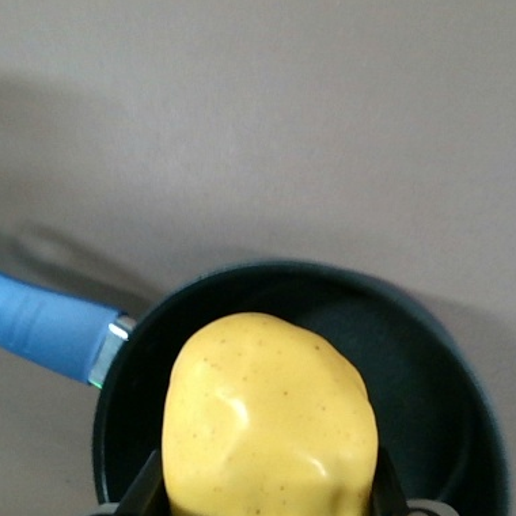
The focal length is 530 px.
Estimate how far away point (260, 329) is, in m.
0.139
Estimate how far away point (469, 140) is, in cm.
25.7
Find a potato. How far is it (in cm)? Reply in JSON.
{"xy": [266, 451], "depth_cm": 12.3}
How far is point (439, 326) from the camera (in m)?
0.254
